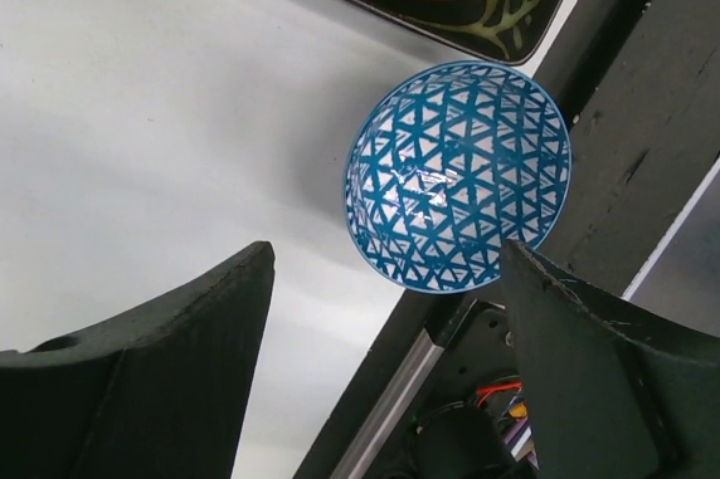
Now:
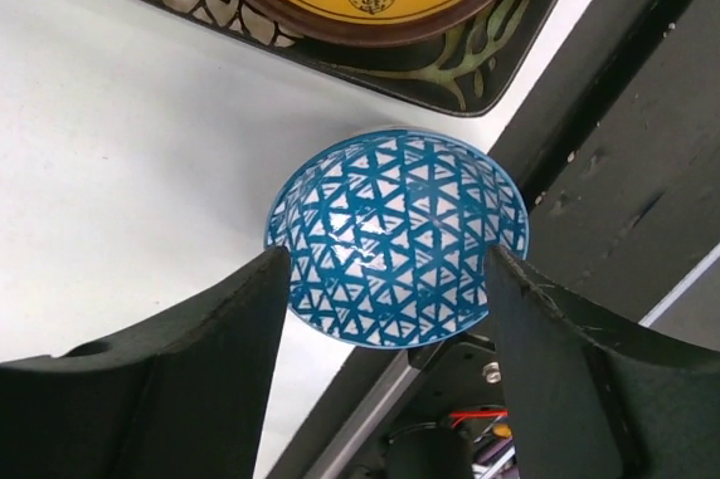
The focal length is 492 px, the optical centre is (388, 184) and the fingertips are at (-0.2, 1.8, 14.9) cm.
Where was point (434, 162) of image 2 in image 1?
[472, 117]
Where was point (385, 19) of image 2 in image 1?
out of view
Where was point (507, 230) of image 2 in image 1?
[549, 166]
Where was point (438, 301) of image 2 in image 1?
[483, 248]
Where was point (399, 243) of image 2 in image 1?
[437, 202]
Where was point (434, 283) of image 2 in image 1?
[475, 235]
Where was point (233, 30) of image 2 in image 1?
out of view
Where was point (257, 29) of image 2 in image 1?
out of view
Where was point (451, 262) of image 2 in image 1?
[488, 214]
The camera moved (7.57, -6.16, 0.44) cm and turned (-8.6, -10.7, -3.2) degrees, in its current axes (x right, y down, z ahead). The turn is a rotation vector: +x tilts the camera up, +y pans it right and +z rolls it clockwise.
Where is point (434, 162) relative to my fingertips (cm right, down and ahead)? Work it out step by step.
Same point in image 1: (472, 117)
Lens distortion: small
With the camera's turn undone = (472, 117) rotated by (8.6, 10.7, 3.2) degrees = (582, 42)
Disparity in x = 582 − 434 = 148 px
Pixels from centre = 582 − 388 = 194 px
Depth = (focal length × move right − pixels from centre × move ahead) / disparity = (492 × 7.57 − 194 × 0.44) / 148 = (3724.44 − 85.36) / 148 = 3639.08 / 148 = 24.6 cm
Right of the camera = (x − centre x) × depth / focal length = (434 − 388) × 24.6 / 492 = 2.3 cm
Down from the camera = (y − centre y) × depth / focal length = (162 − 184) × 24.6 / 492 = -1.1 cm
Offset = (right, down, depth) − fingertips = (2.3, -1.1, 24.6) − (-0.2, 1.8, 14.9) = (2.5, -2.9, 9.7) cm
Between the fingers? no
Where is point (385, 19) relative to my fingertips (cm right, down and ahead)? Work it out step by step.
Same point in image 1: out of view, so can't triangulate
Depth by eye ≈ 20.6 cm
Right of the camera = (x − centre x) × depth / focal length = (385 − 388) × 20.6 / 492 = -0.1 cm
Down from the camera = (y − centre y) × depth / focal length = (19 − 184) × 20.6 / 492 = -6.9 cm
Offset = (right, down, depth) − fingertips = (-0.1, -6.9, 20.6) − (-0.2, 1.8, 14.9) = (0.1, -8.7, 5.7) cm
Between the fingers? no
